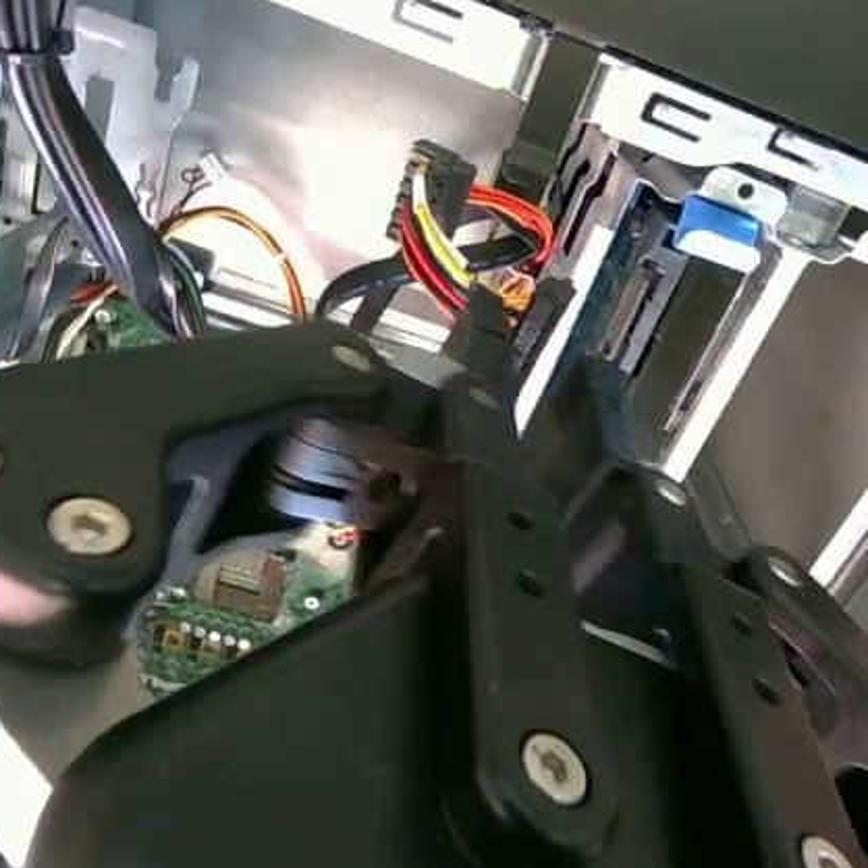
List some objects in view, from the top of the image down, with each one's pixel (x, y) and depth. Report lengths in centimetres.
- orange wire: [520, 210], 21.8 cm
- blue plastic latch: [698, 214], 16.7 cm
- black cable bundle: [389, 275], 21.3 cm
- green circuit board: [119, 322], 33.0 cm
- green circuit board: [241, 603], 39.3 cm

